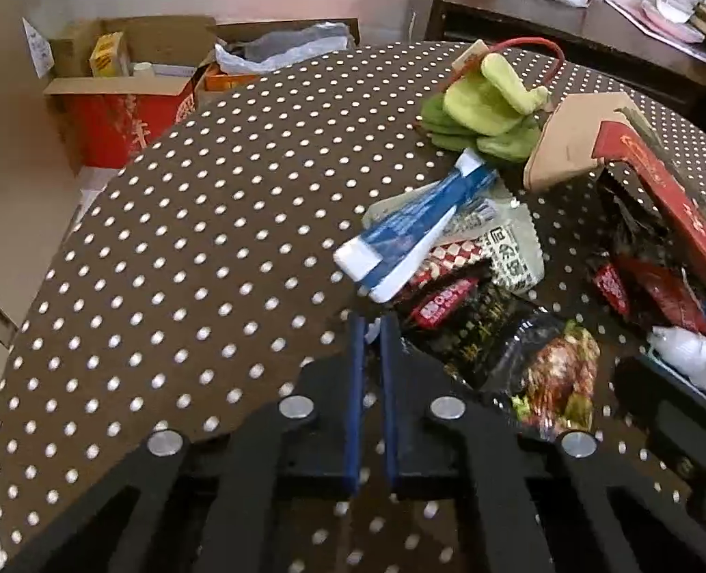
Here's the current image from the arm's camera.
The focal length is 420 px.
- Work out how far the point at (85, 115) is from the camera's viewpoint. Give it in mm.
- about 905 millimeters
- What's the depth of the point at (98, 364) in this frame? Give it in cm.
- about 12.6 centimeters
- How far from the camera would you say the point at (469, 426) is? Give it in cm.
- about 7.5 centimeters
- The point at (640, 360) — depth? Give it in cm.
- about 9.2 centimeters
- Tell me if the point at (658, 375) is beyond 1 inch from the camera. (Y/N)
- Y
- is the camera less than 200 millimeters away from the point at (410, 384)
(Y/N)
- Y
